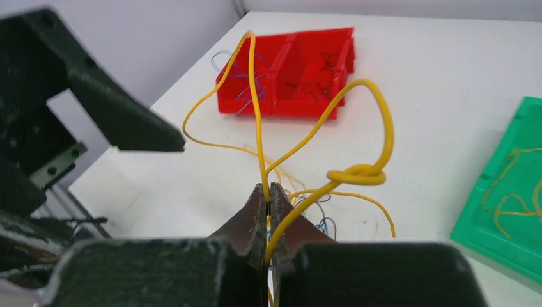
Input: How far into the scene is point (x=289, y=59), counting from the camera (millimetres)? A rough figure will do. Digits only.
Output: 524
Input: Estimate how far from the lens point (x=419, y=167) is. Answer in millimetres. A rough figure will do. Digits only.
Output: 387
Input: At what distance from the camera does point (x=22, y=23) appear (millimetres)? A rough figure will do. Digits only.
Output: 167
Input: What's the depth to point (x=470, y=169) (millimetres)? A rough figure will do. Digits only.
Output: 363
